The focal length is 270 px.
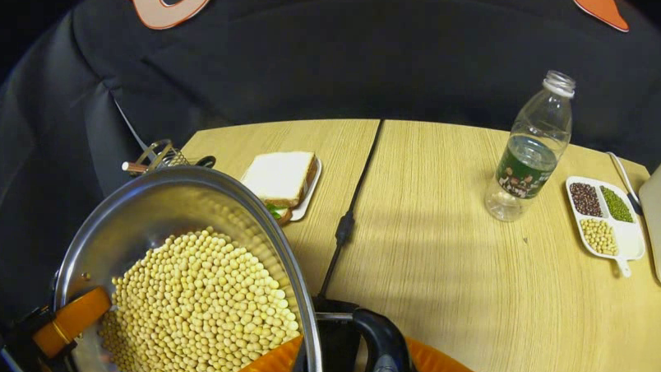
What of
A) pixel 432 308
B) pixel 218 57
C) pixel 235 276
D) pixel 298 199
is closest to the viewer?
pixel 235 276

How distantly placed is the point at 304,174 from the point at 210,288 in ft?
0.778

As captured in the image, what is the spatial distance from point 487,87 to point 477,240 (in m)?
0.363

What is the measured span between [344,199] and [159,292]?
10.71 inches

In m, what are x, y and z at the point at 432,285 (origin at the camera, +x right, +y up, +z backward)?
(0.115, -0.120, -0.265)

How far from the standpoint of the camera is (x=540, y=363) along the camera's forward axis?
0.156 metres

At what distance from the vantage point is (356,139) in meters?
0.486

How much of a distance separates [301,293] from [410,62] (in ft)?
1.677

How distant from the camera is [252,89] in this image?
0.580 metres

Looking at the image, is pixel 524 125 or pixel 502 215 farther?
pixel 502 215

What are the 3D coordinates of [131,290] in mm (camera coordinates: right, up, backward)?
(-195, -98, -190)

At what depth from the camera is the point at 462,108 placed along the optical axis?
50.1 centimetres

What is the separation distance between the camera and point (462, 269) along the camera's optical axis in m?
0.271

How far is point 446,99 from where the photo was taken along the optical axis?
1.641 ft

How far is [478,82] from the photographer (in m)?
0.445

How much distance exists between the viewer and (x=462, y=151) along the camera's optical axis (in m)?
0.416

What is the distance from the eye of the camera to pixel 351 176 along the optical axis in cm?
41.4

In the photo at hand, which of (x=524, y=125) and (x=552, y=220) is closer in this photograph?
(x=524, y=125)

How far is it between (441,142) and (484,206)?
6.39 inches

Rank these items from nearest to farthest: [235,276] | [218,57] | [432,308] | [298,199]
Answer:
[235,276] < [432,308] < [298,199] < [218,57]

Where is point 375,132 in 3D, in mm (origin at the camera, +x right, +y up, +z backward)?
(81, 114, -492)

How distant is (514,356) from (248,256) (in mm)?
285

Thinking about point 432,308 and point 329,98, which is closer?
point 432,308
